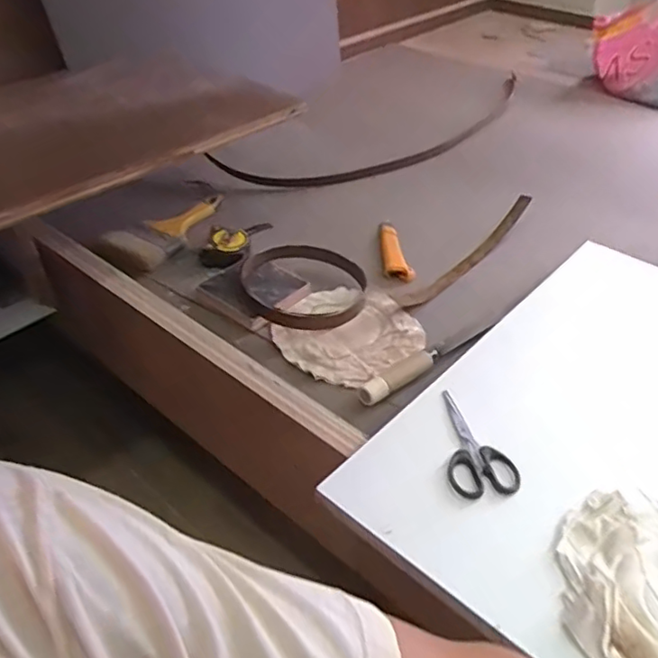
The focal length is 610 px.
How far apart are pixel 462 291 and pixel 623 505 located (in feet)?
1.325

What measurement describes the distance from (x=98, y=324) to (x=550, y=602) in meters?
0.678

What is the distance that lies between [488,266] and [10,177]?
71.5 centimetres

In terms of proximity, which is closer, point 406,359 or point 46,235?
point 406,359

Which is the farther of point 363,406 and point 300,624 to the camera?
point 363,406

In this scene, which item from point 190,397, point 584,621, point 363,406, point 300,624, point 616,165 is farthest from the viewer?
point 616,165

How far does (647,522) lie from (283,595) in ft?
1.267

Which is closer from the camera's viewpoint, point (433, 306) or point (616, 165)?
point (433, 306)

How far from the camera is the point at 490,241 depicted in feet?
3.165

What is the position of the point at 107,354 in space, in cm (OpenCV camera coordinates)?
(-32.7, 3.8, 89.7)

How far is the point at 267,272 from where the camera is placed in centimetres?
86.4

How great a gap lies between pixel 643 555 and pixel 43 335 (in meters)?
0.800

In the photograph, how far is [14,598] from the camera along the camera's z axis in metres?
0.201

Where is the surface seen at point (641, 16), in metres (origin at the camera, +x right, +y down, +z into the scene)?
(0.728, -0.728, 1.413)

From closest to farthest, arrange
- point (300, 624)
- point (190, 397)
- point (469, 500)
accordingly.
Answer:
point (300, 624) < point (469, 500) < point (190, 397)

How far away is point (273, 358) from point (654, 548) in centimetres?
45.0

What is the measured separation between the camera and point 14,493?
0.711 ft

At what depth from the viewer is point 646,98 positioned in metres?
1.511

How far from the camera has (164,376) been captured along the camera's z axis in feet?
2.951

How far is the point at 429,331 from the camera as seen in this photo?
0.785m

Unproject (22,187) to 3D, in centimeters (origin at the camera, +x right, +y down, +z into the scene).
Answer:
(-45.2, -20.9, 89.6)

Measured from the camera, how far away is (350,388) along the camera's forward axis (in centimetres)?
71.7

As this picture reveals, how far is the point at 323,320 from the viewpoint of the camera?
0.777 meters
